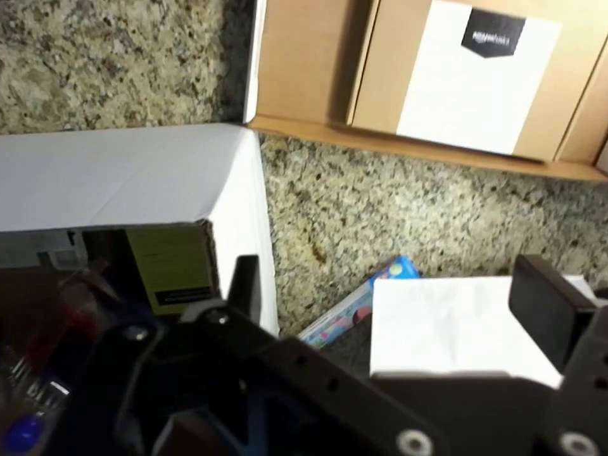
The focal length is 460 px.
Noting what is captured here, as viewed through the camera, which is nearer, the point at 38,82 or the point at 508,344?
the point at 508,344

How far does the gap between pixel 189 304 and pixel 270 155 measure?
0.20 m

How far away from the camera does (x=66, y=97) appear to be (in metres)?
0.49

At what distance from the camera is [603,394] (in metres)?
0.08

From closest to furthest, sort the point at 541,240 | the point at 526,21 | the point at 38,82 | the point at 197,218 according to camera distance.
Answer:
1. the point at 197,218
2. the point at 526,21
3. the point at 38,82
4. the point at 541,240

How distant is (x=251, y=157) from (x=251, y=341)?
0.36 meters

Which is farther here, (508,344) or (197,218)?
(508,344)

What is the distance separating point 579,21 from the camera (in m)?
0.44

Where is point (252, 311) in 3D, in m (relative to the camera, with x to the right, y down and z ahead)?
(-0.014, 0.023, 0.129)

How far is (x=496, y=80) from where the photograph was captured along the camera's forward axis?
1.509ft

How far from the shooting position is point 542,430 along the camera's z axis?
75 millimetres

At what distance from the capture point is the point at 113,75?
482 millimetres

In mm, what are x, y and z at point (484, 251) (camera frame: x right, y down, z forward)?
(226, 29, 582)

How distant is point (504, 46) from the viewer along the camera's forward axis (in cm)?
44.6

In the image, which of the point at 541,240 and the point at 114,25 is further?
the point at 541,240

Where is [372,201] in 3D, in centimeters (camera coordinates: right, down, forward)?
(8.0, -3.2, 54.8)

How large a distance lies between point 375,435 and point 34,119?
21.61 inches

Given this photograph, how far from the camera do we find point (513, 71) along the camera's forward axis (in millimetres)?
457

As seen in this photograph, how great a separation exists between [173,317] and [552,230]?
48.2 cm

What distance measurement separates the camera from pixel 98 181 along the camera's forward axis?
0.34 m

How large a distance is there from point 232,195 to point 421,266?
0.33 metres

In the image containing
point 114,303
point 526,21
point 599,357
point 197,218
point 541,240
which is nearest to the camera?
point 599,357

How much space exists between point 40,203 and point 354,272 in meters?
0.38
